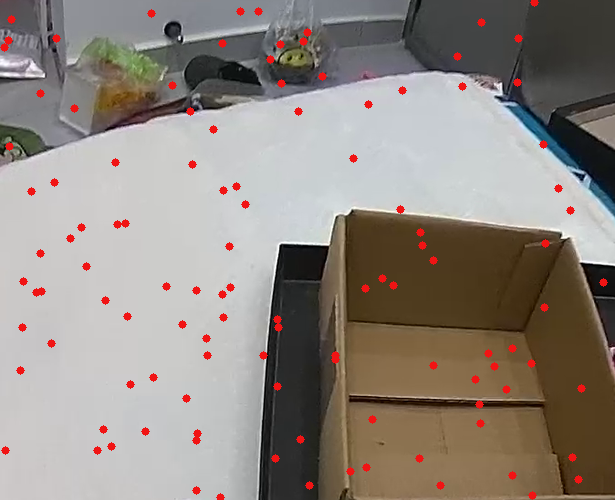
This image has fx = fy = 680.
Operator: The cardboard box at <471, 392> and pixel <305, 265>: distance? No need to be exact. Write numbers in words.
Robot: Sixteen centimetres.
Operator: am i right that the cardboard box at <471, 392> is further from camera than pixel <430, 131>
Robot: No.
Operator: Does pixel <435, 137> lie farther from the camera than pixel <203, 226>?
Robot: Yes.
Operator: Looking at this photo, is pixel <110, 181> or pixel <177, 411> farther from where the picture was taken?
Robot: Pixel <110, 181>.
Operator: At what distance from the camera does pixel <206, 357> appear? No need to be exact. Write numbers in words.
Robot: Forty-seven centimetres.
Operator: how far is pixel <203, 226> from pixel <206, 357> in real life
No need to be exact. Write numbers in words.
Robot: Fourteen centimetres.
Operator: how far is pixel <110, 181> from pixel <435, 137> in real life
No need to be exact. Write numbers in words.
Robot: Thirty-two centimetres.
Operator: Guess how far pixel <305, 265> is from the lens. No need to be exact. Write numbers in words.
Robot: Fifty-three centimetres.
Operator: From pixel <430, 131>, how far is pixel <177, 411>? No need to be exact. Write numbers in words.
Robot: Forty centimetres.
